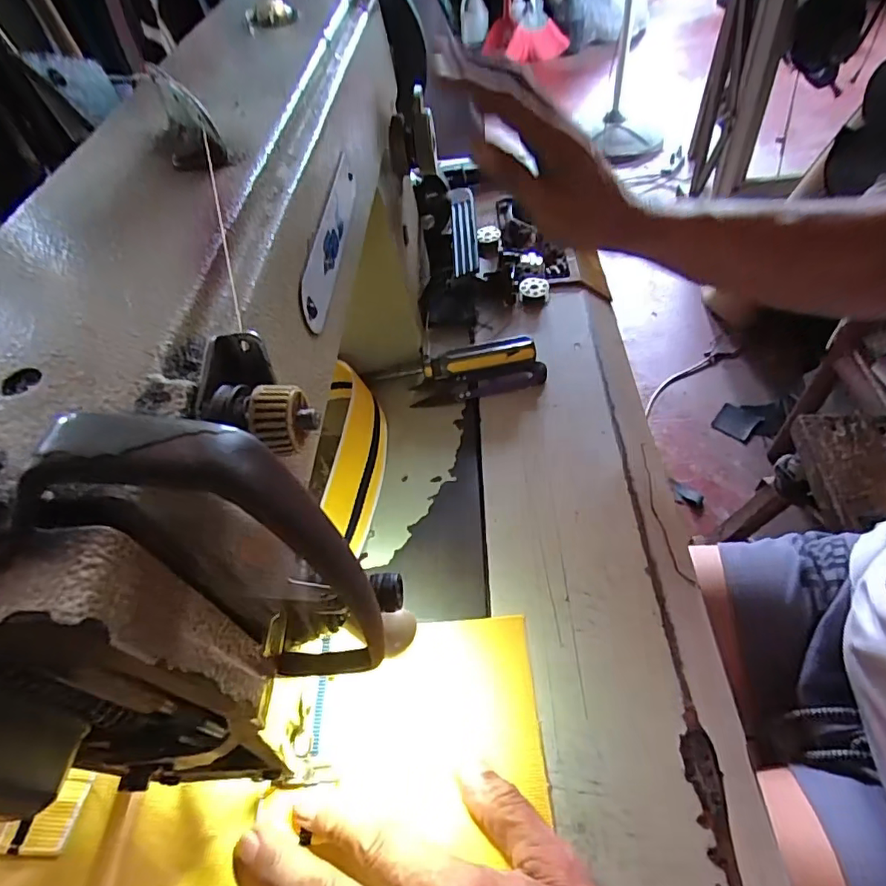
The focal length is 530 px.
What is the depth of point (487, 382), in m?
0.391
